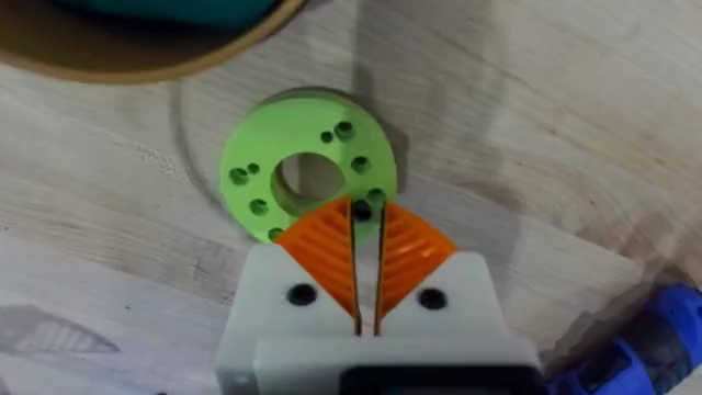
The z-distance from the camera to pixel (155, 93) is 0.199 meters.
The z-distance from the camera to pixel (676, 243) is 0.239 meters.
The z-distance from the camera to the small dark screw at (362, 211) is 0.193 meters.
